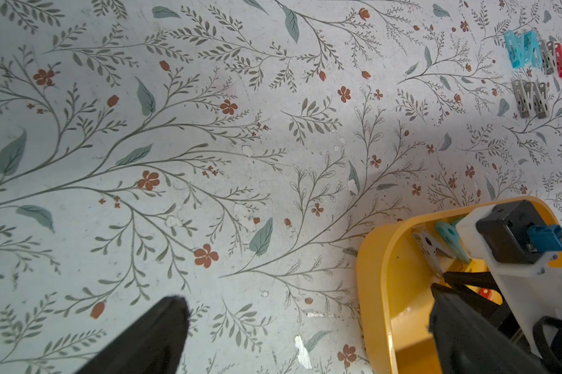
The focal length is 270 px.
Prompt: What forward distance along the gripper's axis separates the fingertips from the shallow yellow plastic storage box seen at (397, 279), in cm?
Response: Estimated 14.5 cm.

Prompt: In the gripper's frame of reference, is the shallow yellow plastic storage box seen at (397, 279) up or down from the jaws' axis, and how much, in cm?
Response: The TCP, moving up or down in the end effector's frame to center on the shallow yellow plastic storage box seen at (397, 279), needs to go 15.8 cm down.

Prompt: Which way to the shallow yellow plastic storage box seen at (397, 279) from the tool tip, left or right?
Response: The shallow yellow plastic storage box seen at (397, 279)? right.

